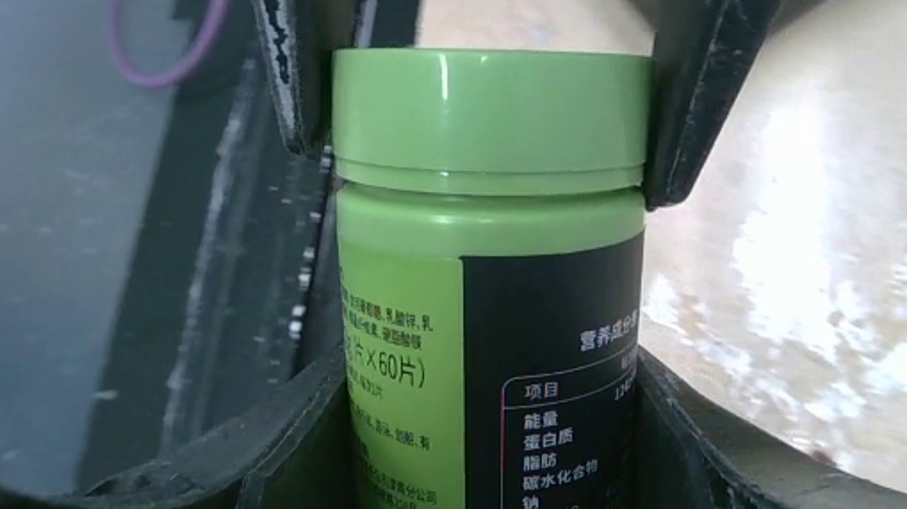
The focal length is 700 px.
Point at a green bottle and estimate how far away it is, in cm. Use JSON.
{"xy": [492, 205], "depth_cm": 9.0}
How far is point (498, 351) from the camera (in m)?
0.094
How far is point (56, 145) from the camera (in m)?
0.432
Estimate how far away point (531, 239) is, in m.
0.090
